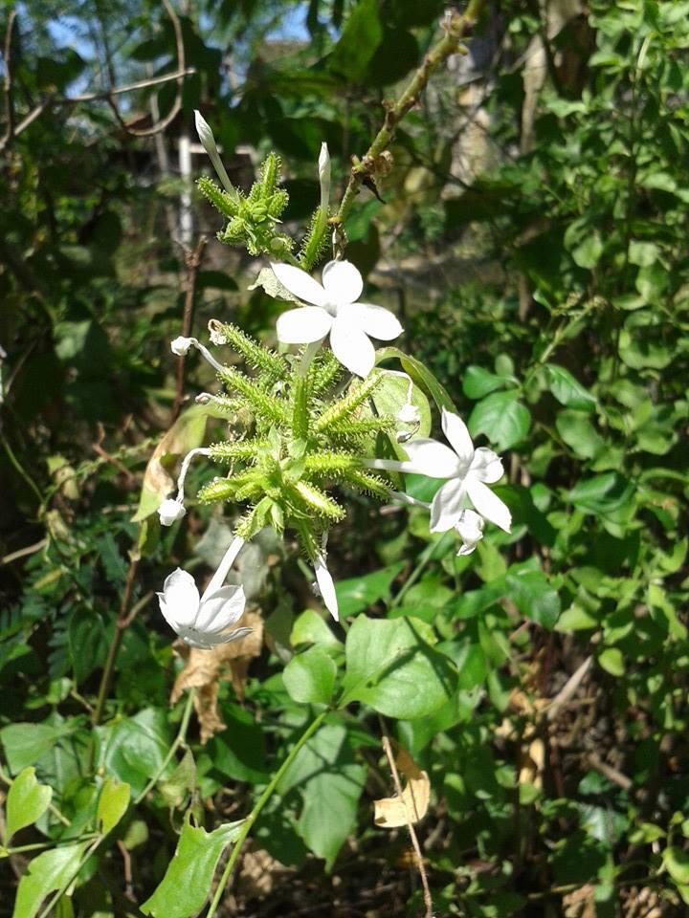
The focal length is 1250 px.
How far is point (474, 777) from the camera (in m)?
0.352
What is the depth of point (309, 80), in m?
0.393
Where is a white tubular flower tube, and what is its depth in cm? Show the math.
Position in the image: (205, 607)
Opposite edges: (182, 639), (243, 539)
Size in pixels = sqrt((243 - 182)**2 + (639 - 539)**2) = 117 px
Physical size ~ 2.2 cm
Depth = focal length * physical size / size in pixels = 1250 * 2.2 / 117 = 23.5 cm
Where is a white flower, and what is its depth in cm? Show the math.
Position in the image: (458, 475)
Opposite edges: (412, 441), (510, 523)
Size in pixels = sqrt((510 - 412)**2 + (523 - 441)**2) = 128 px
Physical size ~ 2.5 cm
Depth = focal length * physical size / size in pixels = 1250 * 2.5 / 128 = 24.4 cm
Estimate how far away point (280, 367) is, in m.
0.262
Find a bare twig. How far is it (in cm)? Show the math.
Position in the image: (188, 315)
Opposite edges: (175, 420), (200, 236)
Size in pixels = sqrt((200 - 175)**2 + (420 - 236)**2) = 186 px
Physical size ~ 4.8 cm
Depth = focal length * physical size / size in pixels = 1250 * 4.8 / 186 = 32.3 cm
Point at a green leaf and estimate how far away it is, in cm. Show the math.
Position in the image: (325, 791)
Opposite edges: (325, 865), (327, 724)
Size in pixels = sqrt((327 - 325)**2 + (865 - 724)**2) = 141 px
Physical size ~ 3.9 cm
Depth = focal length * physical size / size in pixels = 1250 * 3.9 / 141 = 34.6 cm
